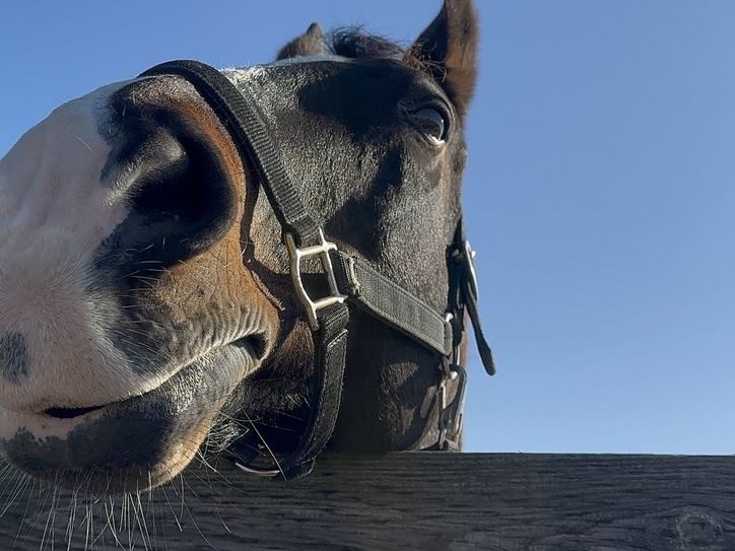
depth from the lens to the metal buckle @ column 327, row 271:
66 cm
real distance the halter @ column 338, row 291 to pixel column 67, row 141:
22 cm
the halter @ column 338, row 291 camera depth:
66 cm
